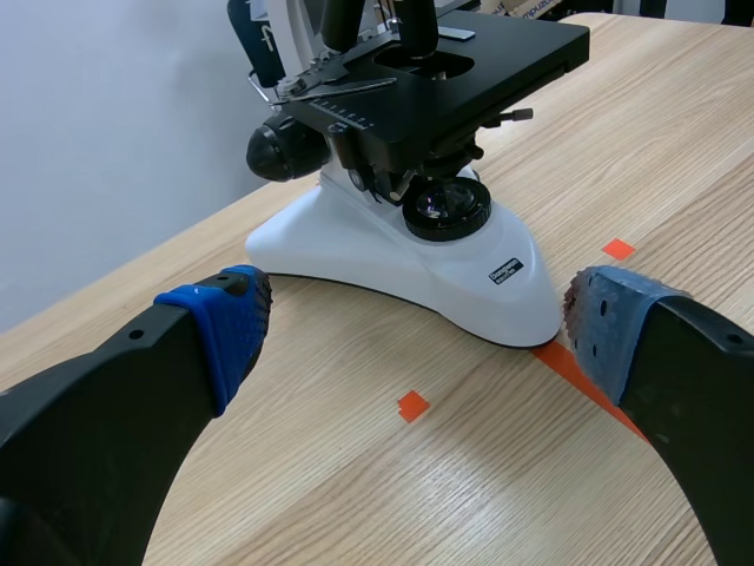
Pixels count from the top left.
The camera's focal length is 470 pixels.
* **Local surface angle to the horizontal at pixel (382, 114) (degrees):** 2 deg
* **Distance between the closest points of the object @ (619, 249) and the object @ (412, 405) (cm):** 20 centimetres
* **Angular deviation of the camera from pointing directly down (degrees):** 47 deg
